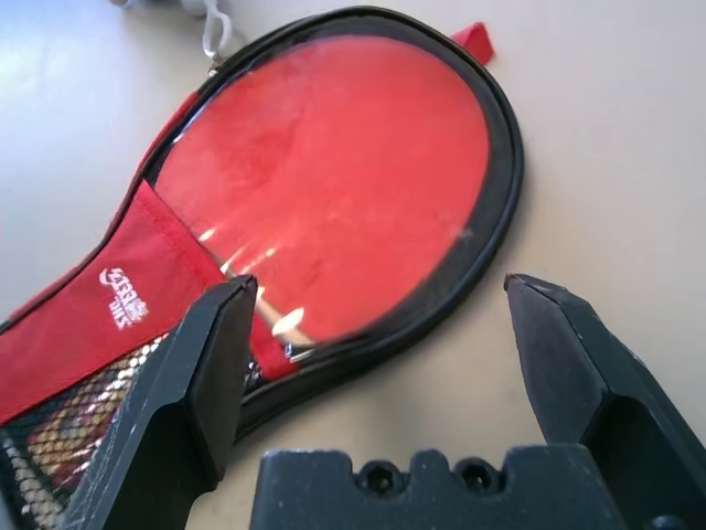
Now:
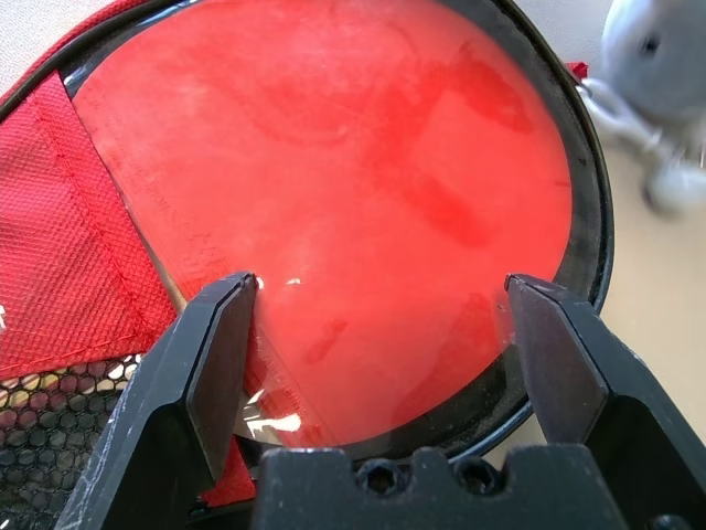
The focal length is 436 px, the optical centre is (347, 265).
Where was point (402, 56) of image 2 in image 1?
[329, 100]
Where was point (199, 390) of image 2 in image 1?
on the gripper
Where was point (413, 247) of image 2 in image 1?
[361, 206]
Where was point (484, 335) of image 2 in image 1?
[419, 240]
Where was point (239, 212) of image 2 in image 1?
[258, 222]
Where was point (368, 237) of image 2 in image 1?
[333, 210]
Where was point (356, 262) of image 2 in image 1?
[329, 226]
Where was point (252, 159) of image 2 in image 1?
[258, 192]
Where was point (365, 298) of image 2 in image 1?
[339, 244]
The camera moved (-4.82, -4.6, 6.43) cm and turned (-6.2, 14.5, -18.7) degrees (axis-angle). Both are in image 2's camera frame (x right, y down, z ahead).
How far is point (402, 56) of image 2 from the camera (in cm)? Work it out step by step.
Same point in image 1: (329, 100)
Lens distortion: small
Without the rotation = (329, 100) rotated by (6.2, -14.5, 18.7) degrees = (281, 23)
Disparity in x = 281 - 402 = -121 px
Pixels from centre = 281 - 347 = -66 px
Depth = (focal length * move right - pixels from centre * move ahead) / disparity = (436 * (-4.82) - (-66) * 6.43) / (-121) = (-2101.52 - (-424.38)) / (-121) = -1677.14 / (-121) = 13.9 cm
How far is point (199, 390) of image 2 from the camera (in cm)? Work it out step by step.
Same point in image 1: it moves with the camera, so can't triangulate
Depth by eye ~ 7.5 cm
